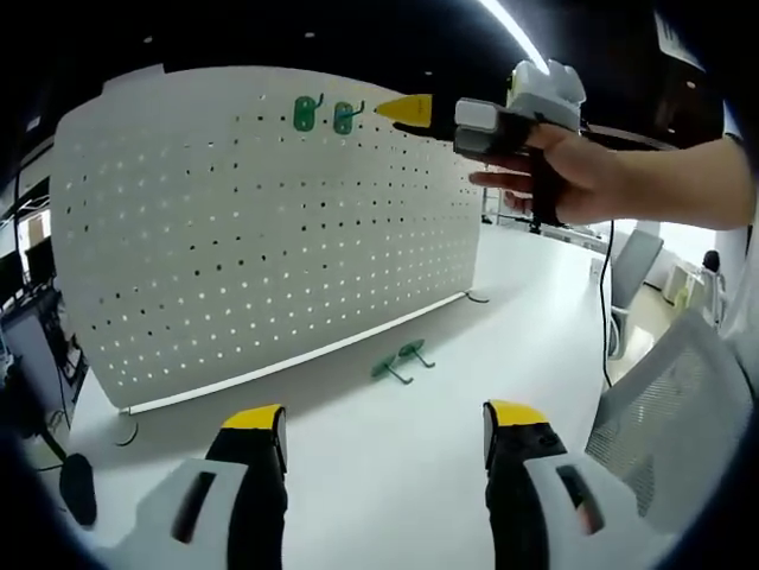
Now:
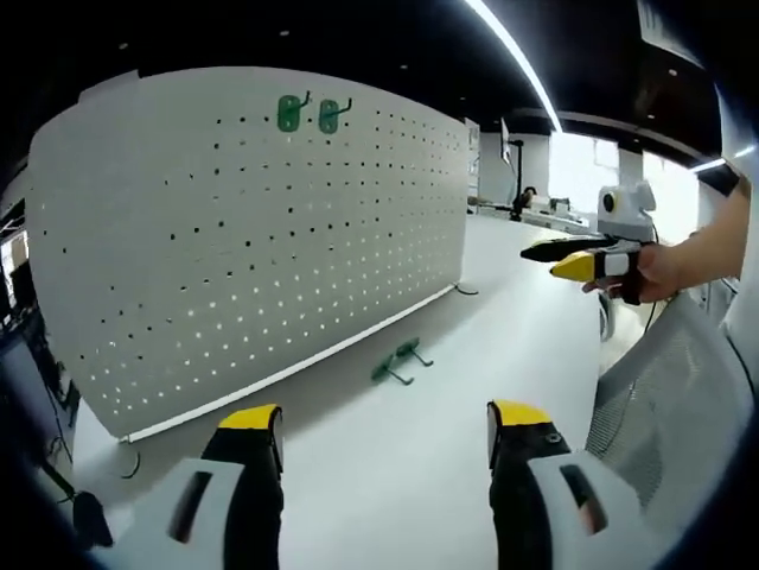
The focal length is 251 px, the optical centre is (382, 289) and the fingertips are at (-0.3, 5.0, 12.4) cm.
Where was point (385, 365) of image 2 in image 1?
[387, 363]
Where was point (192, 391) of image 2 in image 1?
[197, 370]
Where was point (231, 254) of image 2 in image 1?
[243, 244]
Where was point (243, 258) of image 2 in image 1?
[254, 248]
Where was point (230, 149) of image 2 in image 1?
[248, 145]
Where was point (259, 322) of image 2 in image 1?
[266, 311]
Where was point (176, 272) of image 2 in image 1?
[187, 257]
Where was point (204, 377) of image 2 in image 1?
[209, 358]
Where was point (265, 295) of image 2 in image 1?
[274, 285]
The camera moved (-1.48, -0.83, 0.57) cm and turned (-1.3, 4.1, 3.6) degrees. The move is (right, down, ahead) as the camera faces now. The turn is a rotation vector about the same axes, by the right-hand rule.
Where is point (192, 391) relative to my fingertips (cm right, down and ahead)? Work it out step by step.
In image 1: (197, 370)
Lens distortion: too large to triangulate
Depth ≈ 21.0 cm
Right of the camera ≈ -21.8 cm
Down from the camera ≈ 11.6 cm
From the fingertips = (right, down, depth) - fingertips = (-21.8, 11.6, 21.0) - (-0.3, 5.0, 12.4) = (-21.5, 6.6, 8.6) cm
Would the fingertips close on that exact spot? no
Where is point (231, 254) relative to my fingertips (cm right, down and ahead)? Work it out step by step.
In image 1: (243, 244)
Lens distortion: too large to triangulate
Depth ≈ 21.7 cm
Right of the camera ≈ -15.0 cm
Down from the camera ≈ -3.5 cm
From the fingertips = (right, down, depth) - fingertips = (-15.0, -3.5, 21.7) - (-0.3, 5.0, 12.4) = (-14.7, -8.5, 9.3) cm
Would the fingertips close on that exact spot? no
